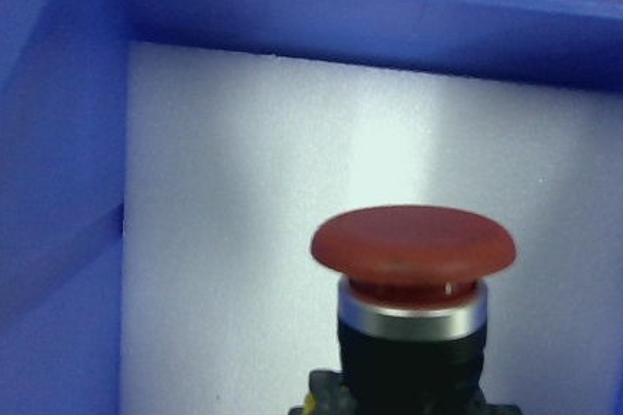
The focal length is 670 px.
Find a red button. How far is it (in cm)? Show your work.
Position in the image: (404, 255)
Edges: (312, 255), (515, 255)
Apparent size = 515 − 312 = 203 px
True size ≈ 4.1 cm
Distance = focal length × true size ÷ apparent size = 670 × 4.1 ÷ 203 = 13.5 cm
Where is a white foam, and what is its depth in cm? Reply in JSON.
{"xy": [250, 148], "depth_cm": 21.8}
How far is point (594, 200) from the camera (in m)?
0.222
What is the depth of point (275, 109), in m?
0.216
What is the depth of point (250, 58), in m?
0.213
